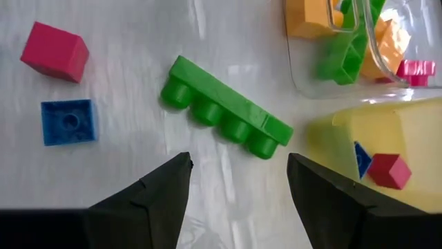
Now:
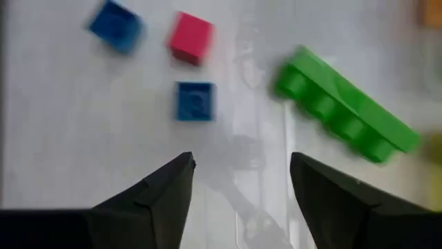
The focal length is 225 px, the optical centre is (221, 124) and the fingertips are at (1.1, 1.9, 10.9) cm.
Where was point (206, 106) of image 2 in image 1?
[85, 125]
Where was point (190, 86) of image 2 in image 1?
[59, 105]
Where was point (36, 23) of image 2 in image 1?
out of view
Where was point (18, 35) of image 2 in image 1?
out of view
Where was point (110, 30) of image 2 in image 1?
out of view
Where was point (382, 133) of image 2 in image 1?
[264, 132]
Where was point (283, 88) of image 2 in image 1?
[168, 99]
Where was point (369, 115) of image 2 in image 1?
[251, 116]
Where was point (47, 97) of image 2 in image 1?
out of view
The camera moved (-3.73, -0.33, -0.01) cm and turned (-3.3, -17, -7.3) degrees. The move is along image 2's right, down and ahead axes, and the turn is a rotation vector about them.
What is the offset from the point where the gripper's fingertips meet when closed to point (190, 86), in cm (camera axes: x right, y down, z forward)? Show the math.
In image 1: (59, 105)
Lens distortion: small
With the camera's turn undone = (59, 105) rotated by (3.3, 17, 7.3) degrees = (147, 82)
Shift in x = 147 - 190 = -43 px
Pixels from centre = 147 - 221 = -74 px
Depth = (focal length · move right - pixels from centre · move ahead) / shift = (225 · (-3.73) - (-74) · (-0.01)) / (-43) = (-839.25 - 0.74) / (-43) = -839.99 / (-43) = 19.5 cm
Right of the camera = (x - centre x) · depth / focal length = (190 - 221) · 19.5 / 225 = -2.7 cm
Down from the camera = (y - centre y) · depth / focal length = (86 - 124) · 19.5 / 225 = -3.3 cm
From the fingertips = (right, down, depth) - fingertips = (-2.7, -3.3, 19.5) - (1.1, 1.9, 10.9) = (-3.8, -5.2, 8.6) cm
Between the fingers? no
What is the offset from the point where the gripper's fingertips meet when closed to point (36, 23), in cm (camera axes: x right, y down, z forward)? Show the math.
In image 1: out of view, so can't triangulate
Depth by eye ≈ 20.1 cm
Right of the camera ≈ -16.7 cm
Down from the camera ≈ -9.2 cm
From the fingertips = (right, down, depth) - fingertips = (-16.7, -9.2, 20.1) - (1.1, 1.9, 10.9) = (-17.8, -11.1, 9.2) cm
Between the fingers? no
